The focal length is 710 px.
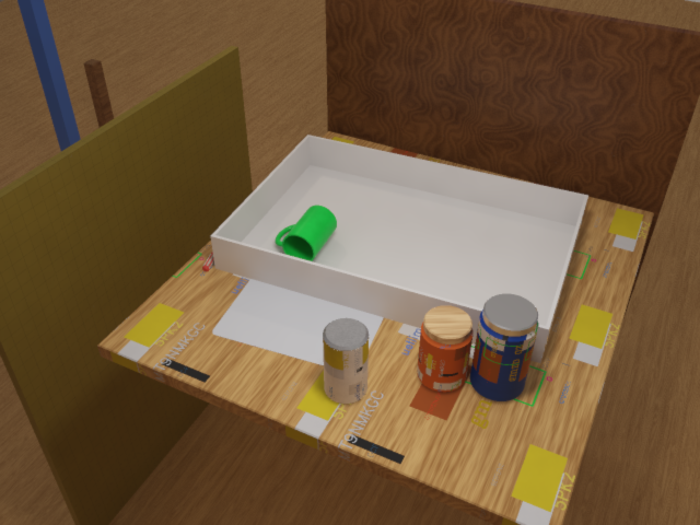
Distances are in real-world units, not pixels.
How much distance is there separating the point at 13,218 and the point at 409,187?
2.532 ft

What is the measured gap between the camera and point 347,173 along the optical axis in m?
1.565

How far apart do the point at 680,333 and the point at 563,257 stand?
124.1cm

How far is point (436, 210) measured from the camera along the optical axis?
1.456m

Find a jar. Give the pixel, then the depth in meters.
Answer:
[444,348], 1.022 meters

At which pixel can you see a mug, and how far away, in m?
(311,230), 1.297 m

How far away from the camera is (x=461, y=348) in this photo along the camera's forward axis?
1025mm

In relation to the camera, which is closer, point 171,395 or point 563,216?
point 563,216

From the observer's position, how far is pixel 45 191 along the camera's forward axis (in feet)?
4.250

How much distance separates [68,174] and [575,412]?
0.986 meters

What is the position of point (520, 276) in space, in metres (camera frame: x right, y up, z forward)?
(0.310, -0.025, 1.296)

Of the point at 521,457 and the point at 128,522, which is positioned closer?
the point at 521,457

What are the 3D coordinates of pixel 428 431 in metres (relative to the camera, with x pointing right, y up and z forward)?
(0.113, -0.245, 1.030)

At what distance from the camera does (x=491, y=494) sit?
0.950m

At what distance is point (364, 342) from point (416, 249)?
39.3cm

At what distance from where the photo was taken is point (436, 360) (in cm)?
104.1

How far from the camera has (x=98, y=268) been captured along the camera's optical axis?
148.8 centimetres

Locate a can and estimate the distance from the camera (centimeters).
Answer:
[346, 360], 100.3 centimeters

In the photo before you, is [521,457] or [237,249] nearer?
[521,457]

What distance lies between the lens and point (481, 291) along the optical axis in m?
1.263
